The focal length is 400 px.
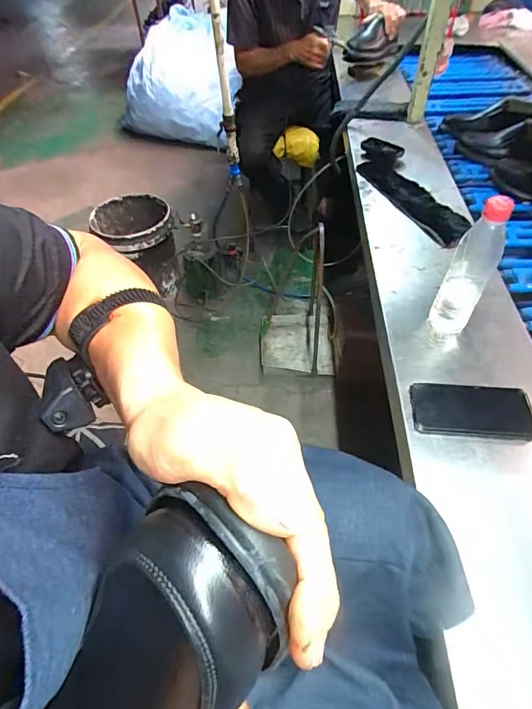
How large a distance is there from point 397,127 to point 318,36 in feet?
1.897

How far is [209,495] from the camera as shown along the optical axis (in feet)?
0.539

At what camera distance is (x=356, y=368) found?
1.539m

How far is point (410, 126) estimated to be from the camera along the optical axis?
1.290 meters

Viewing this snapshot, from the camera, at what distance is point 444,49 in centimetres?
116.9

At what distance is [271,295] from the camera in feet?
6.659

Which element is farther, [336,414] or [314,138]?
[314,138]

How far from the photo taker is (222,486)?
157 mm

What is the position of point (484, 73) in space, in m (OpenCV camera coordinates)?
(0.919, -1.185, 1.700)

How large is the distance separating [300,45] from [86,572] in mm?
1893

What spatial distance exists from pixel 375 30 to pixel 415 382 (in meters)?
1.558

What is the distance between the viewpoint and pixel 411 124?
50.79 inches

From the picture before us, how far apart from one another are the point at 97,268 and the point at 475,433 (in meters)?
0.525

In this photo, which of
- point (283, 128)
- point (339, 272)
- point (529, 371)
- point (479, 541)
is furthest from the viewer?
point (339, 272)

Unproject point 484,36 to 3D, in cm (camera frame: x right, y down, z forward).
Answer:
(99.0, -144.3, 183.1)

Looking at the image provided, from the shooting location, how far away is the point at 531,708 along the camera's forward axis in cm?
39.4

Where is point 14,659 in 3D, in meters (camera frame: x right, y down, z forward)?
(-0.131, 0.159, 0.211)

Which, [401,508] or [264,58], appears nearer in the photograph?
[401,508]

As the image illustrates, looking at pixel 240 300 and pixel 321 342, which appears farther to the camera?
pixel 240 300

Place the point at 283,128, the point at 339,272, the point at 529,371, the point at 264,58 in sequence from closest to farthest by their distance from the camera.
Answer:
the point at 529,371, the point at 264,58, the point at 283,128, the point at 339,272

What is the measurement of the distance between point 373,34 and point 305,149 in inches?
19.04

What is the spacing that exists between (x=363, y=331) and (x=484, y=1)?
6.025ft

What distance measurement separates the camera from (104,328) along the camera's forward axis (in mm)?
287
